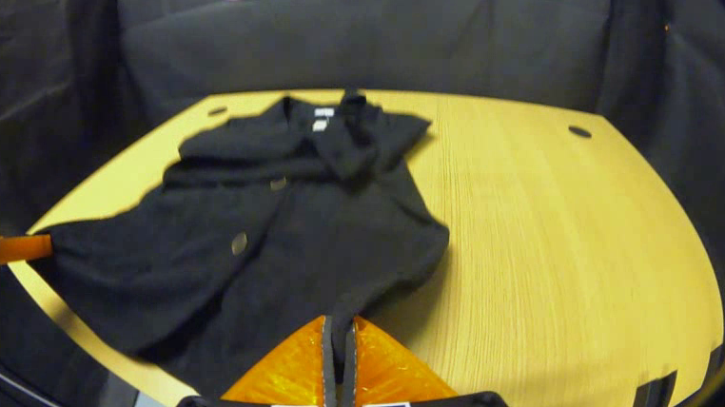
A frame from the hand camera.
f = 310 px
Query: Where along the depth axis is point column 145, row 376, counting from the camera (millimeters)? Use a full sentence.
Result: In camera coordinates, point column 145, row 376 has a depth of 172 millimeters.
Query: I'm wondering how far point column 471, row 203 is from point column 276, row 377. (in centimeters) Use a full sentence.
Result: The distance from point column 276, row 377 to point column 471, row 203 is 32.1 centimeters.
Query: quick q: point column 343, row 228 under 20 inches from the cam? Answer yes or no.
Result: yes
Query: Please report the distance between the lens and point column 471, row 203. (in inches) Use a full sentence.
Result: The camera is separated from point column 471, row 203 by 14.1 inches.
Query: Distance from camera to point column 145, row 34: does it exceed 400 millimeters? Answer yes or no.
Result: yes
